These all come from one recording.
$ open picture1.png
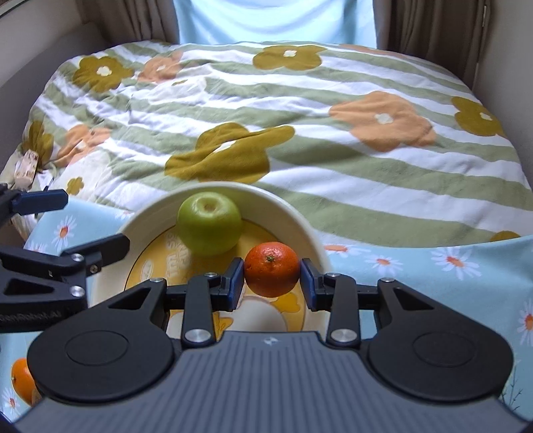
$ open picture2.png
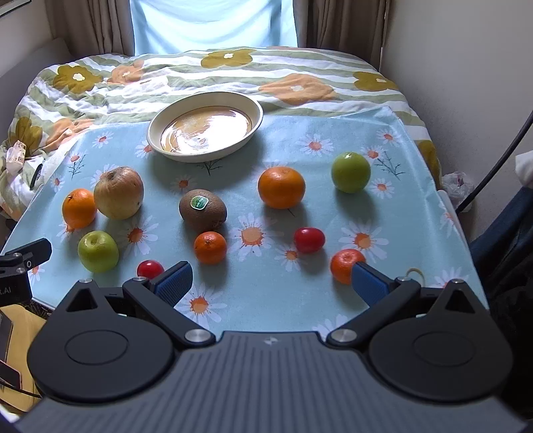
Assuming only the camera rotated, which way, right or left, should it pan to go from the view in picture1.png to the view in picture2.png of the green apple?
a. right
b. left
a.
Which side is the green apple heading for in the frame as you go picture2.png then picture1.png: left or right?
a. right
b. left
a.
